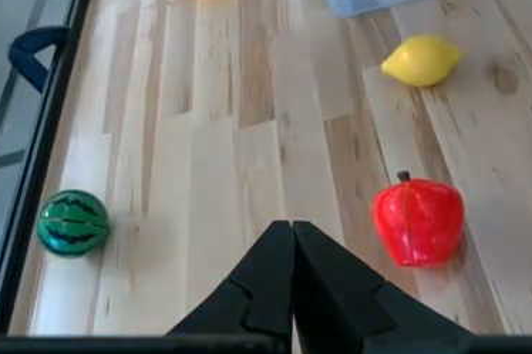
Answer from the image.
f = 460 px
1. After the wrist spins the camera 360 degrees about its viewing axis, where does the pepper near <418, 208> appear, right or left?
right
2. In a sideways sweep starting at the far left edge of the camera view, does the gripper line up with the pepper near <418, 208> before or after its current spot?
after
